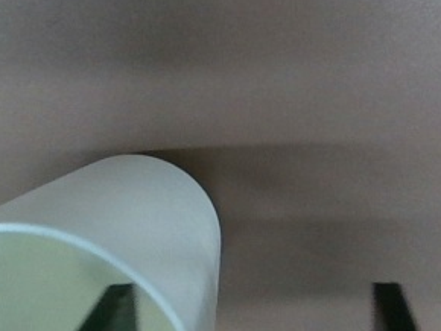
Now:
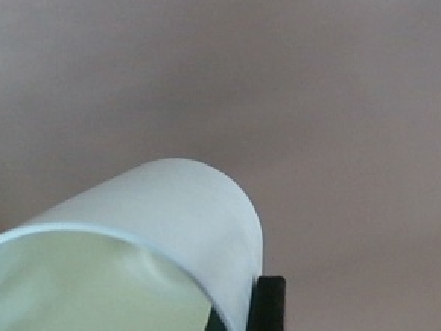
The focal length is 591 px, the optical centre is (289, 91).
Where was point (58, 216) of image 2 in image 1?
moved
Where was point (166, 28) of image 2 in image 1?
out of view
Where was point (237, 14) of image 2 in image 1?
out of view
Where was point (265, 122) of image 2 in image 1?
out of view
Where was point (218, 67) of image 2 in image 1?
out of view
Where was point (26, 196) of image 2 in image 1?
out of view
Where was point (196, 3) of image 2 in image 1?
out of view
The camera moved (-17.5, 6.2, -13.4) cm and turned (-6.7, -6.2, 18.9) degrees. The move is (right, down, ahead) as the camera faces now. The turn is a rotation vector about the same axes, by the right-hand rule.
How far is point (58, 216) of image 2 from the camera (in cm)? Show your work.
Same point in image 1: it moved, so can't triangulate
Depth ≈ 14.1 cm
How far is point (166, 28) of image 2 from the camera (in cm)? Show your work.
Same point in image 1: out of view, so can't triangulate
Depth ≈ 35.6 cm
